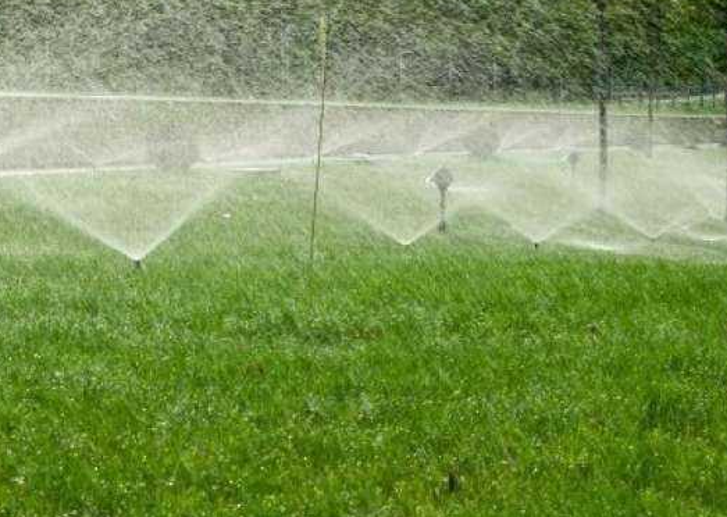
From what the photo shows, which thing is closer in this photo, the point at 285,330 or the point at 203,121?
the point at 285,330

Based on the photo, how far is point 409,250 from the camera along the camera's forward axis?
11.0m

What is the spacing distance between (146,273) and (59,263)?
86 centimetres

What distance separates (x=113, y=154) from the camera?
23772 mm

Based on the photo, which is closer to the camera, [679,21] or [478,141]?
[679,21]

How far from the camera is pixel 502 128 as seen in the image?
38976 millimetres

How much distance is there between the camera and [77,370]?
18.5ft

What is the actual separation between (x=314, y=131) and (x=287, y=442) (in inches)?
1027

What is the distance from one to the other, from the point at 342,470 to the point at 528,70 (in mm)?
43962

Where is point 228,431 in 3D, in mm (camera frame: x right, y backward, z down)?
(-505, -4911, 647)

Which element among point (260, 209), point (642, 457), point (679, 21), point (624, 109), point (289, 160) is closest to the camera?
point (642, 457)

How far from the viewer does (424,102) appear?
146 feet

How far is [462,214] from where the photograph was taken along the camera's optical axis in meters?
16.9

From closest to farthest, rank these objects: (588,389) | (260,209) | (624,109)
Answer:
(588,389) < (260,209) < (624,109)

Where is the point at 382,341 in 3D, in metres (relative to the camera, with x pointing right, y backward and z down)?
(0.09, -6.45, 0.40)

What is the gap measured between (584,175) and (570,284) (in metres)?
18.2

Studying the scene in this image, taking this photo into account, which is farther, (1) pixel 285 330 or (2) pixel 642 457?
(1) pixel 285 330

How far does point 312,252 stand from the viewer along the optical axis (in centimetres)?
935

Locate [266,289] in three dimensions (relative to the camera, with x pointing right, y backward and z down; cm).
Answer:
(-58, -782, 19)

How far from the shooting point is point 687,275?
8516 mm

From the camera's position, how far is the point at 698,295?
7830mm

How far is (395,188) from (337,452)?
51.9 ft

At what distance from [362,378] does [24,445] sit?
5.23ft
